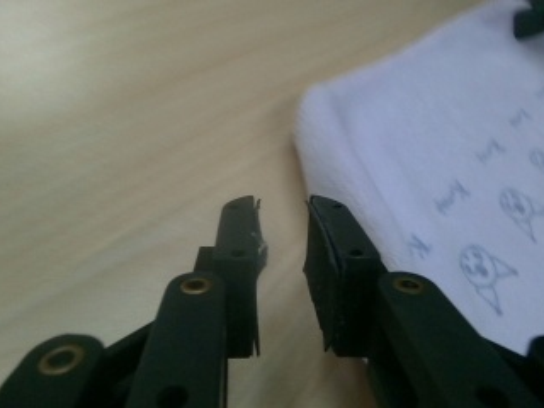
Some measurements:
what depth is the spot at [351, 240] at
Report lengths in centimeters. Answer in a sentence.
In this image, the depth of the spot at [351, 240] is roughly 8.2 cm.
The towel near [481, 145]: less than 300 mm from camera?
Yep
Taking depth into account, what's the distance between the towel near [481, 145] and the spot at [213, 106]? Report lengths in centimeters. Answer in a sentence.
Between the towel near [481, 145] and the spot at [213, 106], the distance is 15.1 cm.
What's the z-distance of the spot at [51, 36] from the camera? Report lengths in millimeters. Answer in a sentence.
The z-distance from the camera to the spot at [51, 36] is 161 mm.
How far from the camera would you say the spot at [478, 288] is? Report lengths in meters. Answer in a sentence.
Looking through the camera, the spot at [478, 288] is about 0.154 m away.
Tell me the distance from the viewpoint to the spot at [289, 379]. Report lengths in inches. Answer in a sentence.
From where the picture was taken, the spot at [289, 379] is about 4.6 in away.
